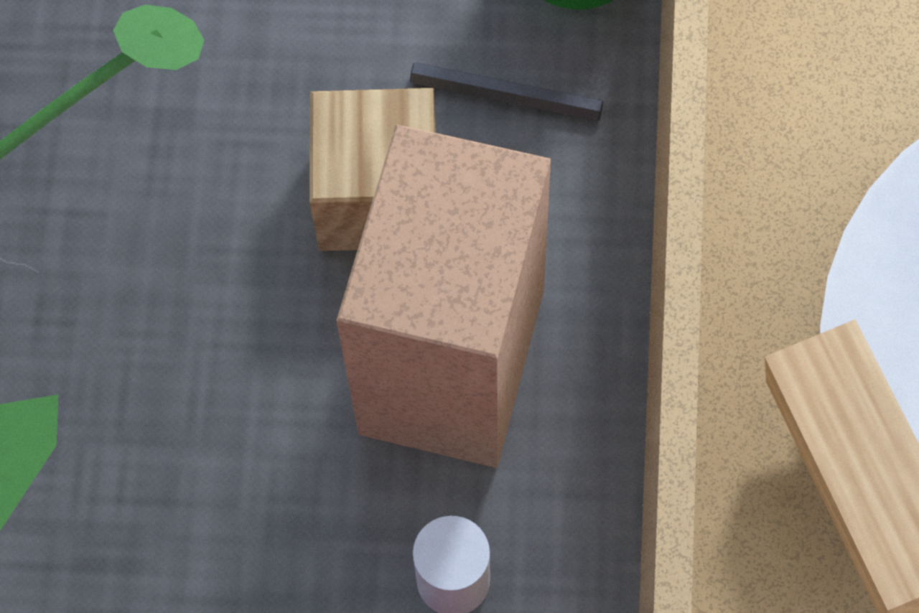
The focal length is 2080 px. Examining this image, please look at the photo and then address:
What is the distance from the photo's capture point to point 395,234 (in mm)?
584

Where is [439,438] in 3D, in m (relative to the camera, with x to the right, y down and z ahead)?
(-0.006, 0.041, 0.648)

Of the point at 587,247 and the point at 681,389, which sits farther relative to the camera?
the point at 587,247

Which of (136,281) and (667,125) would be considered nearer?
(667,125)

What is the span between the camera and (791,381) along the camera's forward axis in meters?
0.621

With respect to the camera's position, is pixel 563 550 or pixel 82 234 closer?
pixel 563 550

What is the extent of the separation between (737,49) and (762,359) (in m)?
0.114

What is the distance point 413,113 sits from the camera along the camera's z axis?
26.19 inches

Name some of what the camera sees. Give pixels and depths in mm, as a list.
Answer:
- cap (451,565): 617 mm

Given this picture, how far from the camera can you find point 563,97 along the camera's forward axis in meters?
0.703

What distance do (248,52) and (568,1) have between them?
0.368ft

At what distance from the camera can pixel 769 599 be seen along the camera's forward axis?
640 mm

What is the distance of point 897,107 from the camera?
2.310 ft

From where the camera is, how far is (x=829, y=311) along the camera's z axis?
0.651 m

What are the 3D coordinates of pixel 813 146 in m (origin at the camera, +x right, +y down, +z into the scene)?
(0.119, -0.054, 0.699)

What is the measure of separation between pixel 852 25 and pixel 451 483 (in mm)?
214

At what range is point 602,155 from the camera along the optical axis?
2.305 ft

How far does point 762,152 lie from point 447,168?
0.494 feet
